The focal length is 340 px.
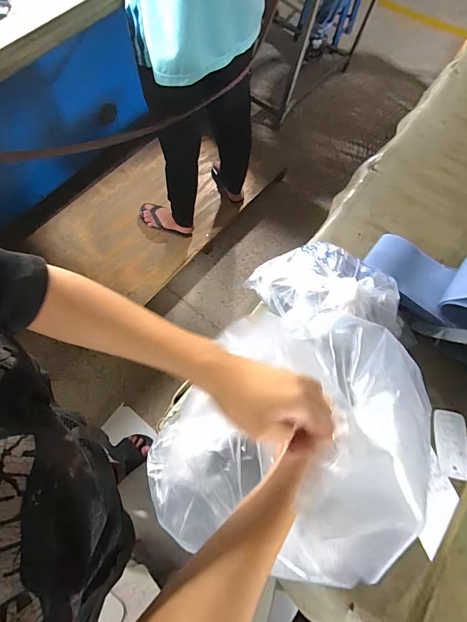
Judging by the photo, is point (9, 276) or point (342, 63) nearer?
point (9, 276)

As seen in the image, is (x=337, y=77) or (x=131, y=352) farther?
(x=337, y=77)

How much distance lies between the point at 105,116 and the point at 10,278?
4.560ft

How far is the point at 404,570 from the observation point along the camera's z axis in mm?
581

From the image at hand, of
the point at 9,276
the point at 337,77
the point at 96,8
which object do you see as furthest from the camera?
the point at 337,77

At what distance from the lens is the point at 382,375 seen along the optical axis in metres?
0.401

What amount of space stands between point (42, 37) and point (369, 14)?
7.392ft

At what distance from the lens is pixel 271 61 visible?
83.21 inches

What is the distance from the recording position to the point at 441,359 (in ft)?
2.415

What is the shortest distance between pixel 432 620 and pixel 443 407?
0.393 metres

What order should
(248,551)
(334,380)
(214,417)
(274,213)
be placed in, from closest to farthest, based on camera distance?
(248,551) < (334,380) < (214,417) < (274,213)

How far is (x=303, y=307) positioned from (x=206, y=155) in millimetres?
1326

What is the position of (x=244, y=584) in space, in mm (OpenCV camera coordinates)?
(4, 236, 336)

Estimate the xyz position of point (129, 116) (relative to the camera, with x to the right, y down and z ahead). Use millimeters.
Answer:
(-461, -852, 1357)

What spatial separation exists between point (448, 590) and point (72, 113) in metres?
1.667

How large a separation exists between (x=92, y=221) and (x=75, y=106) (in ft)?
1.572

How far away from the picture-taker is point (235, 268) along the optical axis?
1.623 meters

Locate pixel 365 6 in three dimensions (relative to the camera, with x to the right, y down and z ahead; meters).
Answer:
(0.772, -1.839, 2.000)

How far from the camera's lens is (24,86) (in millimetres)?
1094

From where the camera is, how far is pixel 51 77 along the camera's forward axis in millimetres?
1083

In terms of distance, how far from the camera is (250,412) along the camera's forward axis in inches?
13.38

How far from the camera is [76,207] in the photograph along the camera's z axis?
1.486m
